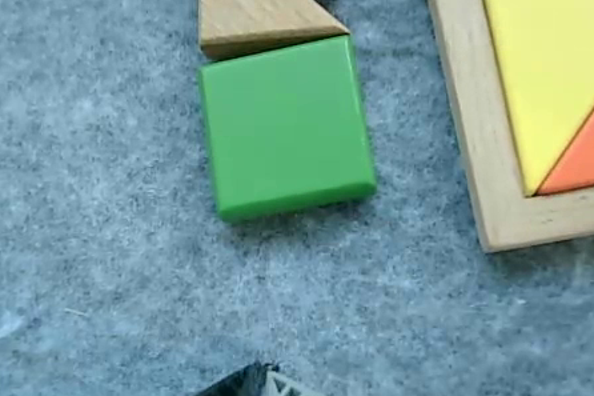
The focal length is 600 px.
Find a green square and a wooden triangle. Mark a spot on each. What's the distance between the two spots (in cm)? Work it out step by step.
Green square: pixel (287, 126), depth ≈ 12.9 cm
Wooden triangle: pixel (259, 10), depth ≈ 13.2 cm
Difference in the image plane ≈ 2.7 cm
Depth difference = 13.2 - 12.9 = 0.3 cm
Total distance = √(difference in the image plane² + depth difference²) = √(2.7² + 0.3²) = 2.7 cm
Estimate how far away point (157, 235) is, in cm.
14.0
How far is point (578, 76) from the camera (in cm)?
12.0
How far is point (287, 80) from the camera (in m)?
0.130
